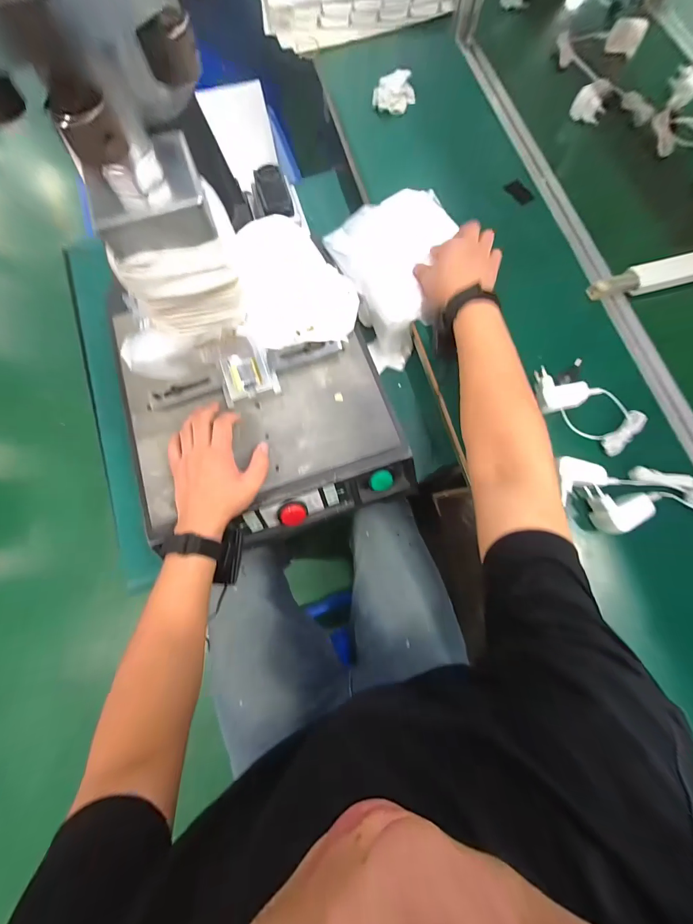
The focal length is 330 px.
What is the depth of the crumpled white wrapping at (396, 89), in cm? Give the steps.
Endpoints: (396, 69), (396, 116)
Actual size ~ 9.1 cm
Size in the image = 116 - 69 = 47 px
Depth = focal length * actual size / size in the image = 330 * 9.1 / 47 = 63.9 cm
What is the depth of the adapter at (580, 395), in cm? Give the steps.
Endpoints: (535, 371), (636, 436)
Actual size ~ 16.9 cm
Size in the image = sqrt((636 - 535)**2 + (436 - 371)**2) = 120 px
Depth = focal length * actual size / size in the image = 330 * 16.9 / 120 = 46.5 cm
